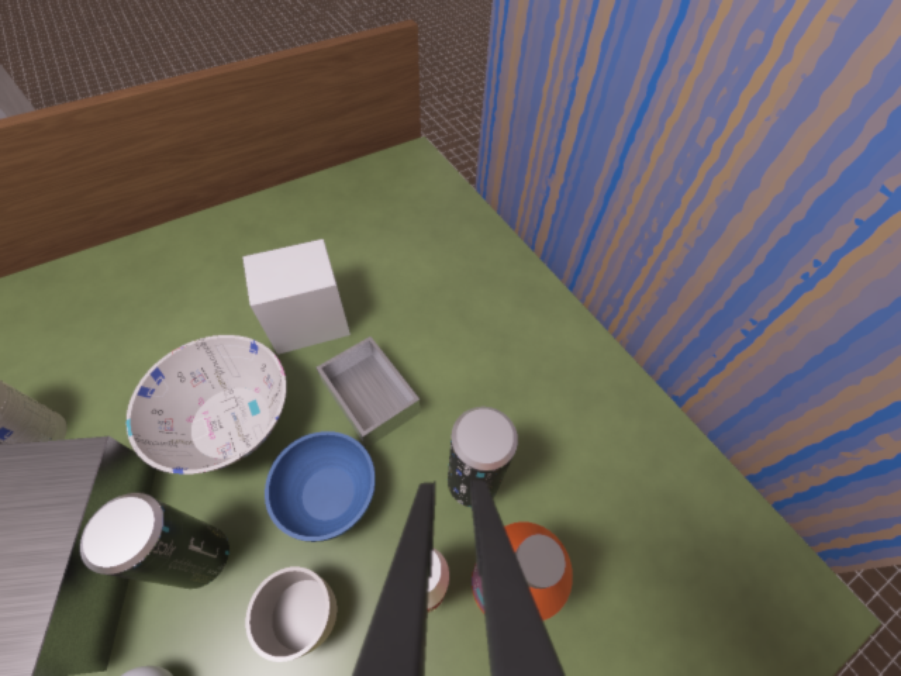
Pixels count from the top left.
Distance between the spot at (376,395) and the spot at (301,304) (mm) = 129 millimeters
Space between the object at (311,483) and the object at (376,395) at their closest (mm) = 9 millimeters
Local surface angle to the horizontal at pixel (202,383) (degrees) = 60°
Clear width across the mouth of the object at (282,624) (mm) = 59 millimeters
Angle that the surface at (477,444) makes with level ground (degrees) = 0°
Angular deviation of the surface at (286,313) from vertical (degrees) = 0°
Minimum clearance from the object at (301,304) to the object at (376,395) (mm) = 37 millimeters
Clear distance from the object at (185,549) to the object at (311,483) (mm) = 48 millimeters
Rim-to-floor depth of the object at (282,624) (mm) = 50 millimeters
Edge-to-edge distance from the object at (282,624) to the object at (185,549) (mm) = 54 millimeters
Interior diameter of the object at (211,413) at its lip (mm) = 141 millimeters
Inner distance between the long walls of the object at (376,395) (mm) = 61 millimeters
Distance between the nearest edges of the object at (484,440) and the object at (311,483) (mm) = 70 millimeters
